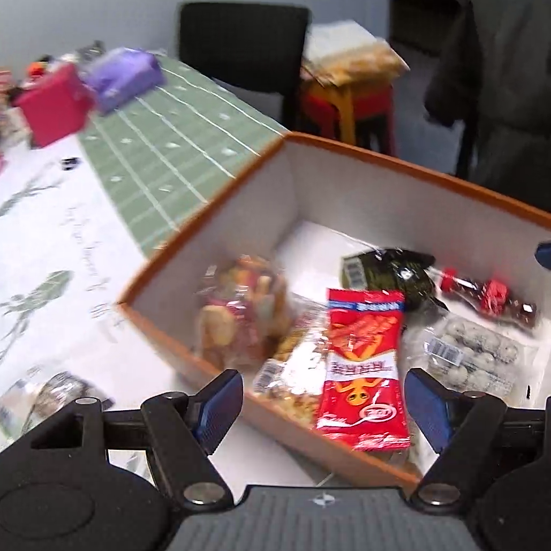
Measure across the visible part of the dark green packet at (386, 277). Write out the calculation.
Physical size ≈ 8.7 cm
Edge pixels: (341, 271), (434, 284)
Size in pixels = sqrt((434 - 341)^2 + (284 - 271)^2) = 94 px
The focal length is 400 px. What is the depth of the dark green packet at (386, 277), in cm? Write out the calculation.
Depth = focal length * physical size / size in pixels = 400 * 8.7 / 94 = 37.0 cm
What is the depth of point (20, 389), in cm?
27.0
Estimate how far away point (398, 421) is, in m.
0.24
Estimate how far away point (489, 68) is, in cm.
58.5
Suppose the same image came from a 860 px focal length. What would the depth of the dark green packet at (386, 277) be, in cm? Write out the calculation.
Depth = focal length * physical size / size in pixels = 860 * 8.7 / 94 = 79.6 cm
